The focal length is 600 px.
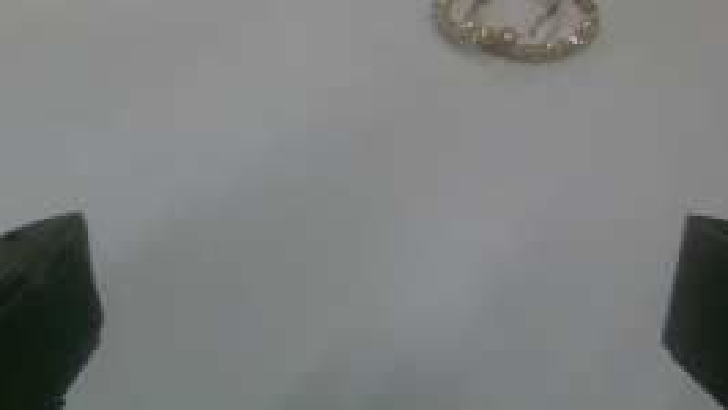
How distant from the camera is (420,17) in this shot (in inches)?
8.43

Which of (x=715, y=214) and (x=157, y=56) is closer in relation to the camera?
(x=715, y=214)

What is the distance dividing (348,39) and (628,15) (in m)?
0.10

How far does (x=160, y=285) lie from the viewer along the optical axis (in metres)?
0.16

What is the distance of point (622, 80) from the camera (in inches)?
7.50

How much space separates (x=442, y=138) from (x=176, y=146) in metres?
0.08

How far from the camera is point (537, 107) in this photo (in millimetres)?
187

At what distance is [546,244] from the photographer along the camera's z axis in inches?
6.29

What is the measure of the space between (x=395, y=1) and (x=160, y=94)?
9.2 cm

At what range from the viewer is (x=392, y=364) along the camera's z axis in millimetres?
144

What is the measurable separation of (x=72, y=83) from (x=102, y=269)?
0.08 metres

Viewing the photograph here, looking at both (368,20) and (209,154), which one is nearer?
(209,154)

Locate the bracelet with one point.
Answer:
[515, 12]

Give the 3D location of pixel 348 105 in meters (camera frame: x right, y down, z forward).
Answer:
(-0.005, -0.032, 0.192)

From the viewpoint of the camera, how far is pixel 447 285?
0.15 metres

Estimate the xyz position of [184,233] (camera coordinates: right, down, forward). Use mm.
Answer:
(-52, 8, 168)

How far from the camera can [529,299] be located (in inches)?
5.95

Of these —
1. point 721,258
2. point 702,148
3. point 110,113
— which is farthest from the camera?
point 110,113
